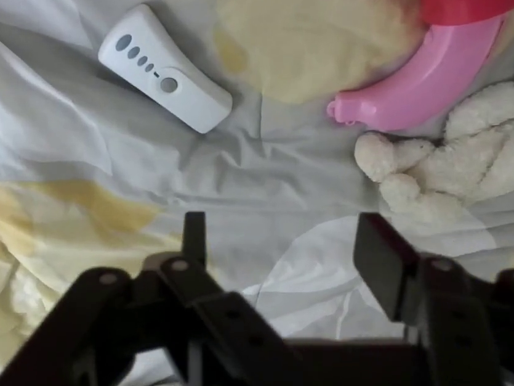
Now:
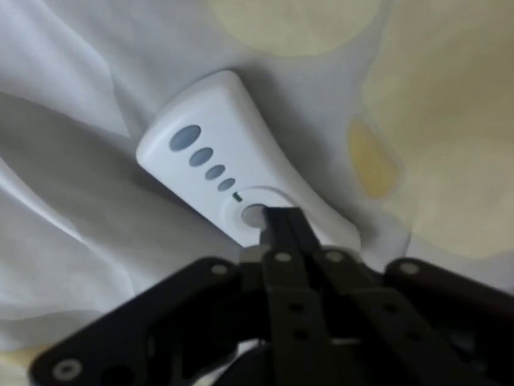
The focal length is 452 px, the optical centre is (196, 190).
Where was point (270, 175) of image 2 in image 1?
[173, 60]
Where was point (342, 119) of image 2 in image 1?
[209, 27]
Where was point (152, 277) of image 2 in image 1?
[115, 128]
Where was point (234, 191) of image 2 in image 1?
[154, 71]
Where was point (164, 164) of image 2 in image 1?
[114, 59]
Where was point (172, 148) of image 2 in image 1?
[117, 49]
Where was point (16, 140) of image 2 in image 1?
[27, 55]
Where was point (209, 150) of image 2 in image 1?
[137, 48]
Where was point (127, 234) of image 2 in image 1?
[98, 103]
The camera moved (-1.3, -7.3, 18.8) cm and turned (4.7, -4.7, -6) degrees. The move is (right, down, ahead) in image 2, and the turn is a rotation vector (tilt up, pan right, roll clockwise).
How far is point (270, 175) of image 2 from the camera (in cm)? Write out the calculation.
Match in image 1: (173, 60)
Lens distortion: small
Without the rotation = (173, 60) rotated by (-4.7, 4.7, 6) degrees = (222, 99)
Parallax in y = 99 − 175 = -76 px
Pixels from centre = 99 − 190 = -91 px
Depth = (focal length × move down − pixels from centre × move ahead) / parallax = (452 × (-7.3) − (-91) × 18.8) / (-76) = (-3299.6 − (-1710.8)) / (-76) = -1588.8 / (-76) = 20.9 cm
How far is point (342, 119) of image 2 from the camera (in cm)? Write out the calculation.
Match in image 1: (209, 27)
Lens distortion: small
Without the rotation = (209, 27) rotated by (-4.7, 4.7, 6) degrees = (260, 71)
Parallax in x = 260 − 342 = -82 px
Pixels from centre = 260 − 196 = 64 px
Depth = (focal length × move right − pixels from centre × move ahead) / parallax = (452 × (-1.3) − 64 × 18.8) / (-82) = (-587.6 − 1203.2) / (-82) = -1790.8 / (-82) = 21.8 cm
